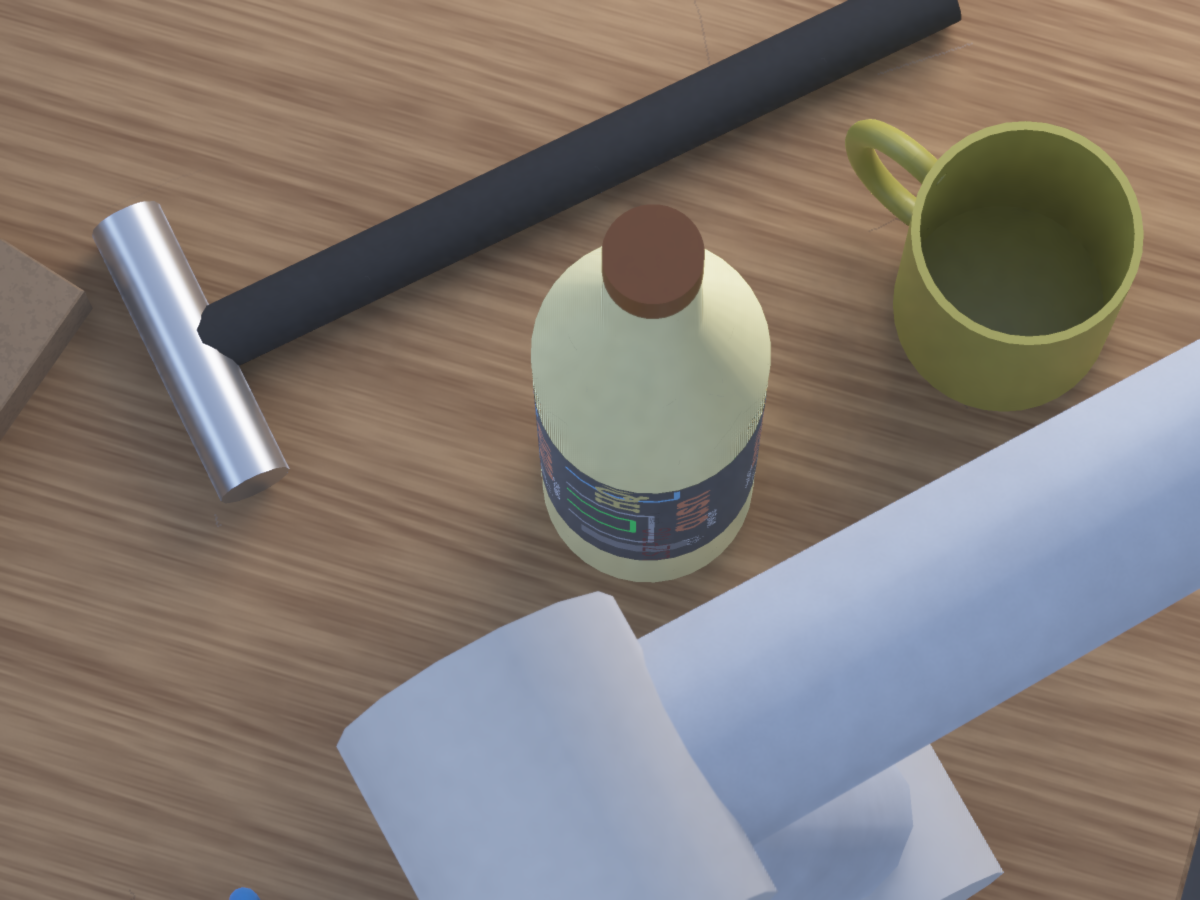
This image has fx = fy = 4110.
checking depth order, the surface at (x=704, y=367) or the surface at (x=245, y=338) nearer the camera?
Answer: the surface at (x=704, y=367)
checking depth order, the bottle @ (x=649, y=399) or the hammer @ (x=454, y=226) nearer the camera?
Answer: the bottle
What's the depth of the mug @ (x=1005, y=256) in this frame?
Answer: around 4.9 feet
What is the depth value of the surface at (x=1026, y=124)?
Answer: around 4.6 feet
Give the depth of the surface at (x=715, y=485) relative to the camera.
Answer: around 4.4 feet
